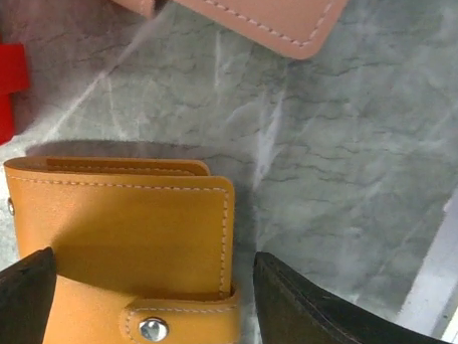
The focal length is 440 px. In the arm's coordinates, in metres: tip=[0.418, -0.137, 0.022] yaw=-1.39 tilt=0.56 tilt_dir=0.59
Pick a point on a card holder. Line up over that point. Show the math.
Card holder: at (133, 217)
Going straight down, the gripper lands at: (151, 260)
Error right in the image ≈ -0.004 m
Error up in the image ≈ 0.019 m
Image right, in the arm's axes = (cos(yaw), sin(yaw)) = (cos(-1.39), sin(-1.39)) = (0.180, -0.984)
Image up, in the arm's axes = (-sin(yaw), cos(yaw)) = (0.984, 0.180)
Move = error right × image right + error up × image up = -0.004 × (0.180, -0.984) + 0.019 × (0.984, 0.180) = (0.018, 0.007) m
Goal = tip + move = (0.418, -0.137) + (0.018, 0.007) = (0.436, -0.130) m
Length of the move = √(0.018² + 0.007²) = 0.019 m
Lined up before moving (within 0.02 m)? 0.019 < 0.02, so yes
